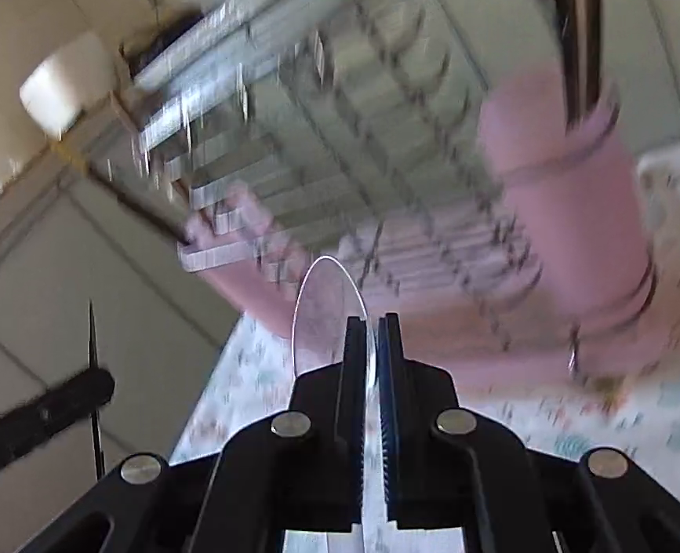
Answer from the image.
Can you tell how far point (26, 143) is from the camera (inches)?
52.1 in
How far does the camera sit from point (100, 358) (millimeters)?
915 mm
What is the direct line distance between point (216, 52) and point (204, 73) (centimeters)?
6.9 cm
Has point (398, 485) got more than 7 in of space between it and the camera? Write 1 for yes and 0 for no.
0
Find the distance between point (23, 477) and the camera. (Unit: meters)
0.699 m
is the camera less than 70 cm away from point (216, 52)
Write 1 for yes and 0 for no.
0
